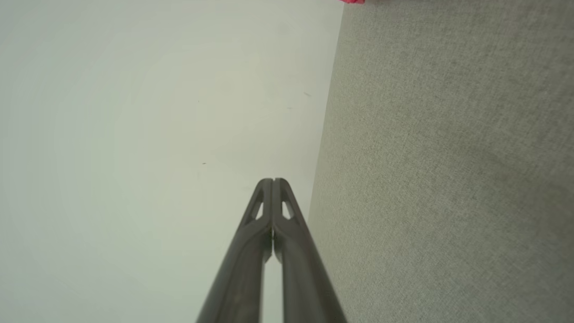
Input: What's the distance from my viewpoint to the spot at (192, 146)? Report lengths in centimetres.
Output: 54.8cm
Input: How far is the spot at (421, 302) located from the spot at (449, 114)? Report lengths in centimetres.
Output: 13.0cm
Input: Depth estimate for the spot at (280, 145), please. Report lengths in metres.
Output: 0.581m
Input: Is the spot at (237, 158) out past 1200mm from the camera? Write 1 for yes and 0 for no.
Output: 0
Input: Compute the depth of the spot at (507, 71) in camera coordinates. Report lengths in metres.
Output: 0.121m
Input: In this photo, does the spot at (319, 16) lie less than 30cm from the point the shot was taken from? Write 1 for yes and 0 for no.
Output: 0
